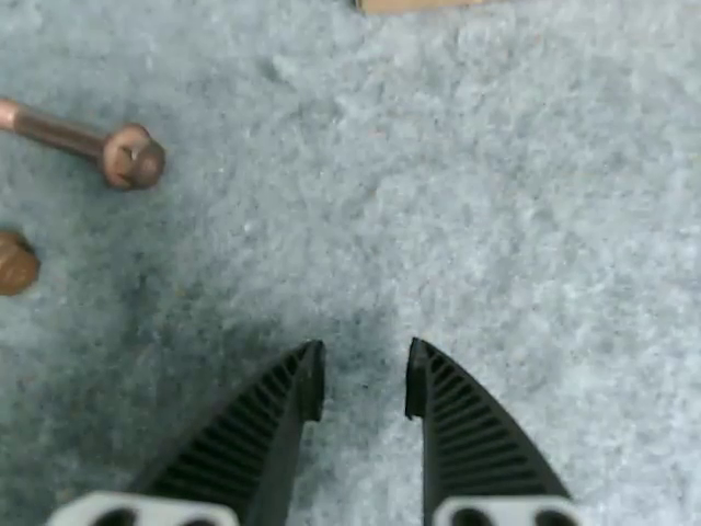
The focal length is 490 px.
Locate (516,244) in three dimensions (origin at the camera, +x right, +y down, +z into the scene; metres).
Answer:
(0.044, -0.005, 0.144)

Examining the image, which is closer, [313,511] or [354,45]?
[313,511]

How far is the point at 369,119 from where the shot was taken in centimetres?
15.4

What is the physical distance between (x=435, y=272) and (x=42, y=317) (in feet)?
0.38

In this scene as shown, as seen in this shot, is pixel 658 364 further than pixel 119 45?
No

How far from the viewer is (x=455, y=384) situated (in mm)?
109

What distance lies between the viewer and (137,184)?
5.84 inches

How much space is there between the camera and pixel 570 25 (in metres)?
0.16

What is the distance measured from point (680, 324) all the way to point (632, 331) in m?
0.01

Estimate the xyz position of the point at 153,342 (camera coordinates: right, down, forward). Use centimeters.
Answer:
(-6.0, 2.3, 14.2)

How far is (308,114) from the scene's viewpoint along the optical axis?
0.508 feet

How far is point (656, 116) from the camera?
151mm

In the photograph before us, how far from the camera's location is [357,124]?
154mm

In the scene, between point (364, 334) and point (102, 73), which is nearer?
point (364, 334)

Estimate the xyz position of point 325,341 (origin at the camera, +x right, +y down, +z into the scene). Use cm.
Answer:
(-1.1, 2.2, 14.1)

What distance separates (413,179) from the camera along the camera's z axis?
5.87 inches

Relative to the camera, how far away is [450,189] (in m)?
0.15

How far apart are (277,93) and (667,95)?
4.76 inches

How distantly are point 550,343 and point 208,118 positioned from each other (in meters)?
0.12

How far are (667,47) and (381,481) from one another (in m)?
0.16

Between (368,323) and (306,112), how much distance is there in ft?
0.23
